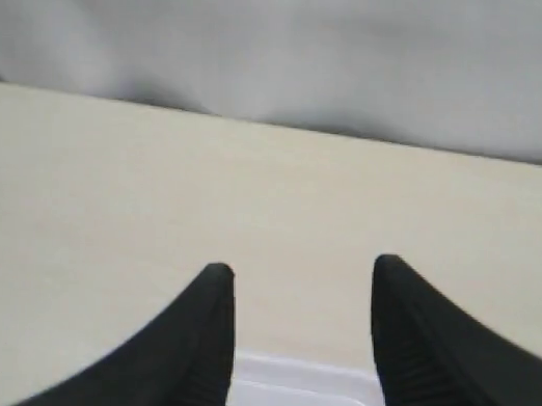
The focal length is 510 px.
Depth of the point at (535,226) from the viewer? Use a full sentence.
In this image, the depth of the point at (535,226) is roughly 42.6 centimetres.
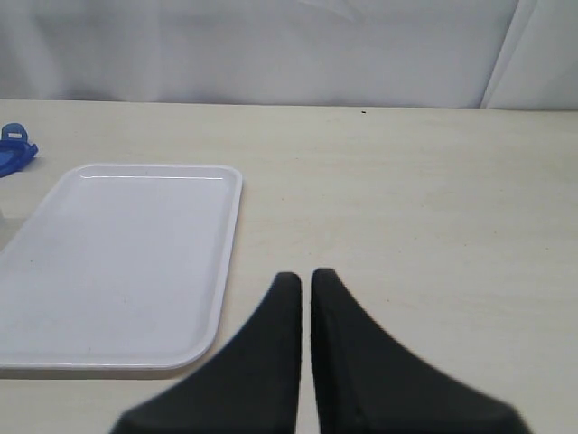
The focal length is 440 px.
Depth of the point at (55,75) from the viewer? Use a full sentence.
In this image, the depth of the point at (55,75) is roughly 66.7 centimetres.
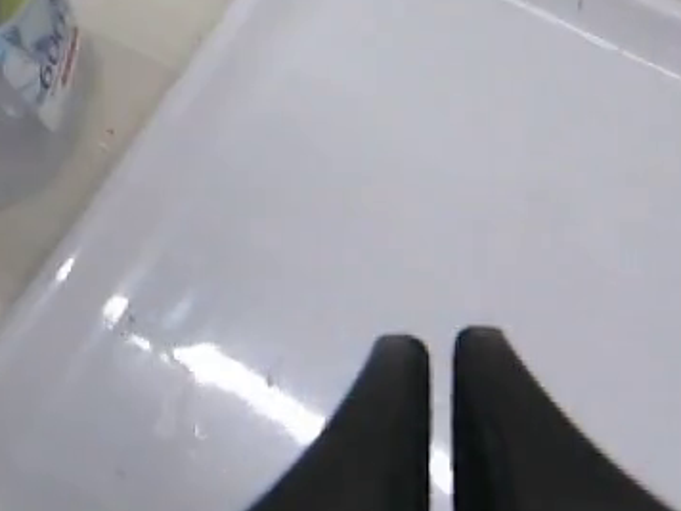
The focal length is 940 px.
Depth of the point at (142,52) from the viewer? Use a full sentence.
In this image, the depth of the point at (142,52) is roughly 27.6 centimetres.
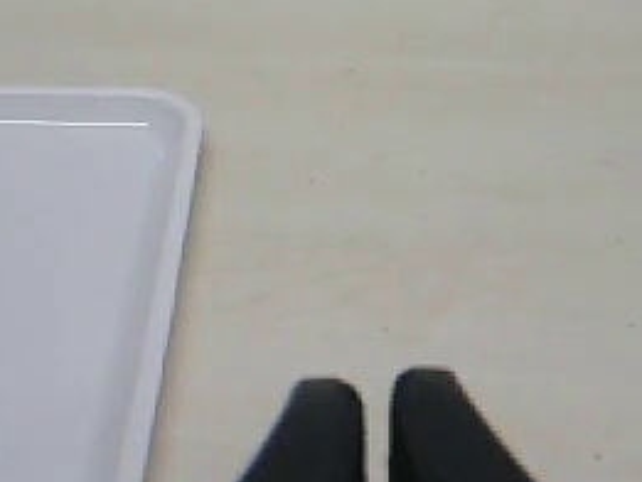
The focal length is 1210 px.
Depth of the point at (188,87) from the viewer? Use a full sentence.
In this image, the depth of the point at (188,87) is roughly 52.9 centimetres.
